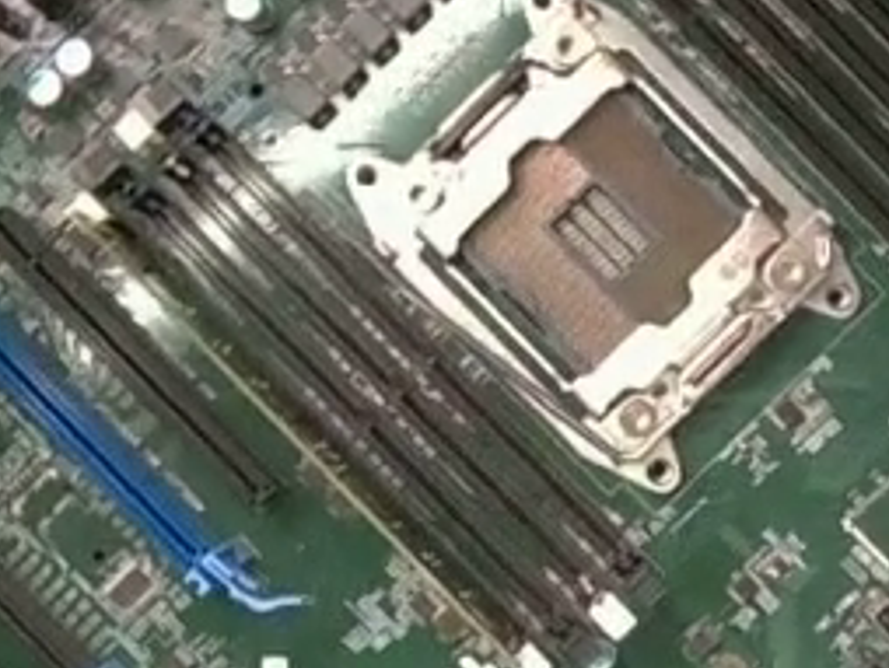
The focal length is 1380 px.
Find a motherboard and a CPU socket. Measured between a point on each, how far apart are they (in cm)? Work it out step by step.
Motherboard: pixel (379, 410), depth: about 31.6 cm
CPU socket: pixel (614, 239), depth: about 31.1 cm
Difference across the image: about 6.6 cm
Depth difference = 31.6 - 31.1 = 0.5 cm
Straight-line distance = sqrt(difference across the image^2 + depth difference^2) = sqrt(6.6^2 + 0.5^2) = 6.6 cm
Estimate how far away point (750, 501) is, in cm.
31.4
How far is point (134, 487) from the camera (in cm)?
31.2
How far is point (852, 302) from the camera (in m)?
0.309
